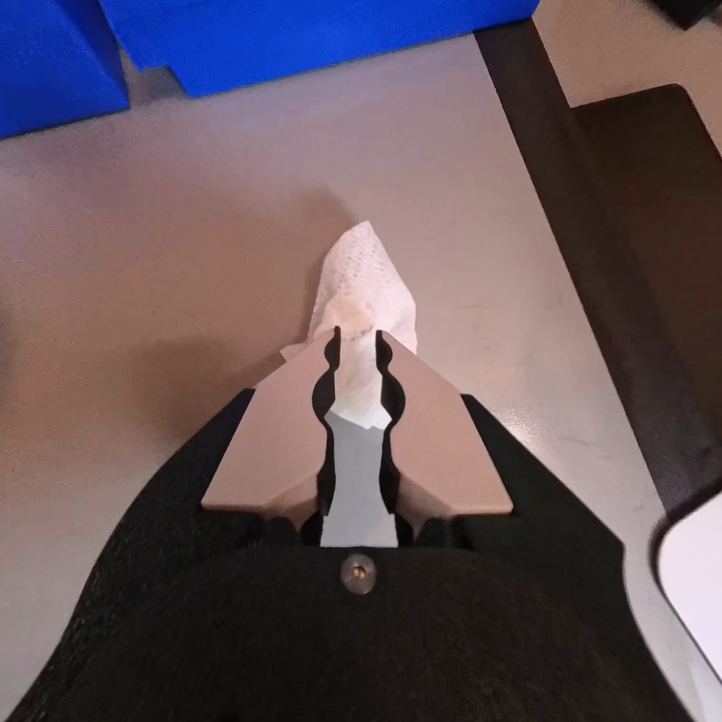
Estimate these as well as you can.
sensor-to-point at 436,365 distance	19.1 centimeters.
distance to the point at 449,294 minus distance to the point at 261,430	11.7 centimeters.
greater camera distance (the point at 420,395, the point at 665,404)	The point at 665,404.
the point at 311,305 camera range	19.7 centimeters.
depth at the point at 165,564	5.4 centimeters.
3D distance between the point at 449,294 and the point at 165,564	18.9 centimeters.
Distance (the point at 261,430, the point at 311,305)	12.8 centimeters.
